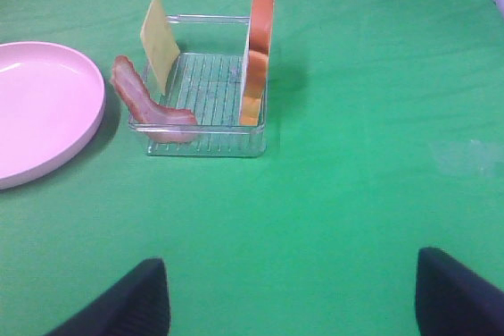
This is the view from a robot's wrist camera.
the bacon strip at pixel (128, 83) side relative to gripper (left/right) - Left.
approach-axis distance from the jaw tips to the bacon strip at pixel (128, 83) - 329 mm.
